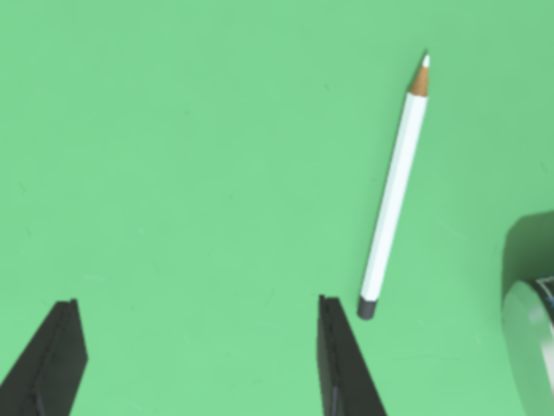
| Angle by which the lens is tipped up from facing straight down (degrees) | 28 |
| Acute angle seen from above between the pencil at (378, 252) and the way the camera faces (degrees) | 7 |
